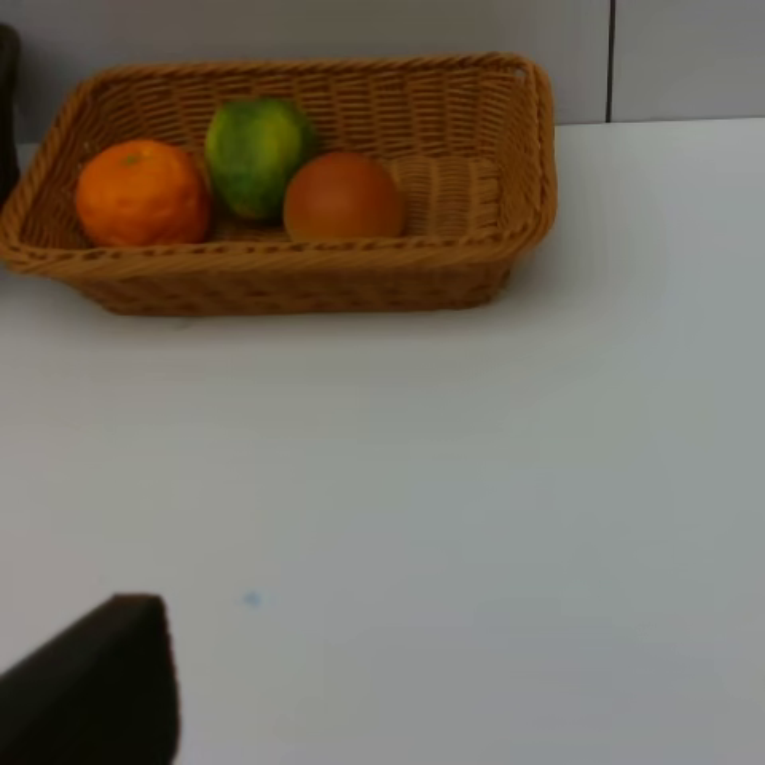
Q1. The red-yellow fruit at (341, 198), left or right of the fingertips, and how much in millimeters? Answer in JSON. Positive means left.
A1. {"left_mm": 92}

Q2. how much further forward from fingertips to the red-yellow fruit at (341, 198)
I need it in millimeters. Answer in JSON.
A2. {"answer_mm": 412}

